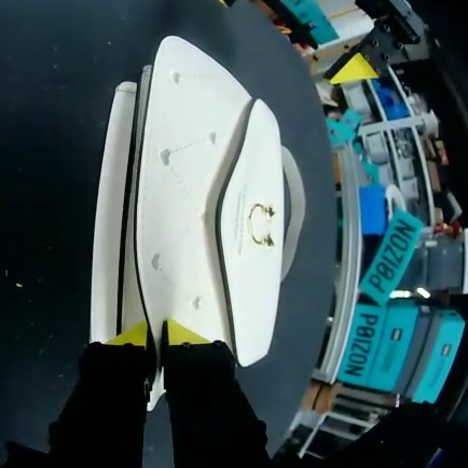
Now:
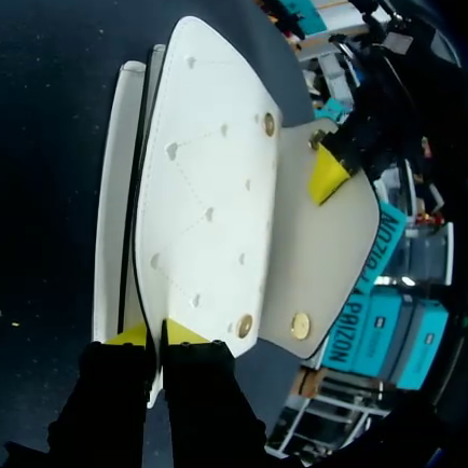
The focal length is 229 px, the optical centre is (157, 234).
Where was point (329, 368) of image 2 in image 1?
[344, 383]
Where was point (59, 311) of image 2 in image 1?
[61, 283]
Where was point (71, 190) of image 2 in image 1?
[79, 176]
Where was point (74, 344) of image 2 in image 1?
[73, 318]
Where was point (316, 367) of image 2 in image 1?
[331, 381]
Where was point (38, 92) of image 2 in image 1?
[54, 94]
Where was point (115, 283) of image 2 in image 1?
[116, 262]
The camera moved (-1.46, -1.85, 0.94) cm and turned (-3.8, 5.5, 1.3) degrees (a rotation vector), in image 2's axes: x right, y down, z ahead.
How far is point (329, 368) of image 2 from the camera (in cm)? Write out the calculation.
Same point in image 1: (344, 383)
Lens distortion: too large to triangulate
Depth ≈ 69.6 cm
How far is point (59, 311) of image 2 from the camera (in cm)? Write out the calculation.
Same point in image 1: (61, 283)
Lens distortion: too large to triangulate
Depth ≈ 10.8 cm
